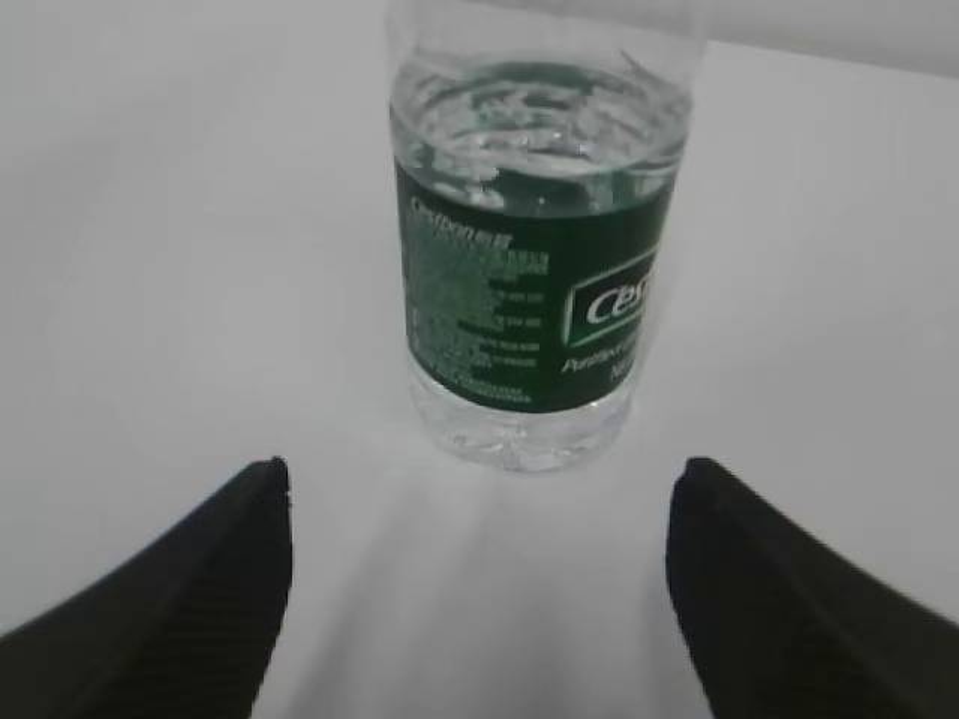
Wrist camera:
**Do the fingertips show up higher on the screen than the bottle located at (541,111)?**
No.

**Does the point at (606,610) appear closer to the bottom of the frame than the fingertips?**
Yes.

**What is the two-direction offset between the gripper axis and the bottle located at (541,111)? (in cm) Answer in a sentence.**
It's 1.3 cm right and 5.5 cm up.

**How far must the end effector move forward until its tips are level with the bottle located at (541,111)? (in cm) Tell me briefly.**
3.7 cm from the fingertips.

